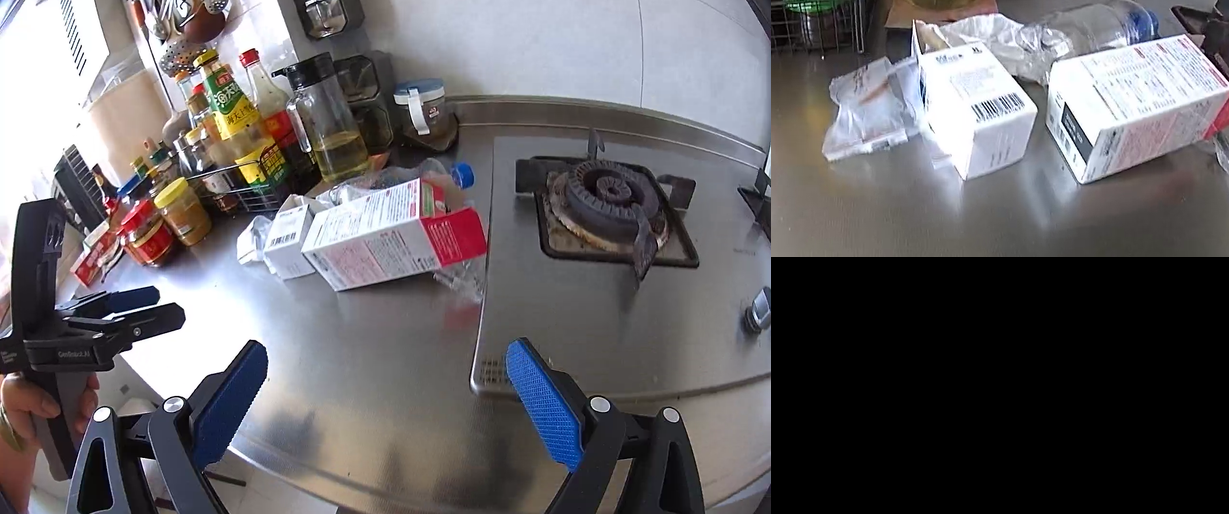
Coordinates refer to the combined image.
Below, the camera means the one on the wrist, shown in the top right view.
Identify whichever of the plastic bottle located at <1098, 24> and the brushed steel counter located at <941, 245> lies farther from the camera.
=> The plastic bottle
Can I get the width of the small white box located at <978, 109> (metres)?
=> About 0.09 m
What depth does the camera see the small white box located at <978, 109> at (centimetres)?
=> About 22 cm
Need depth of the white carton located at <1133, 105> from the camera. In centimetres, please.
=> About 22 cm
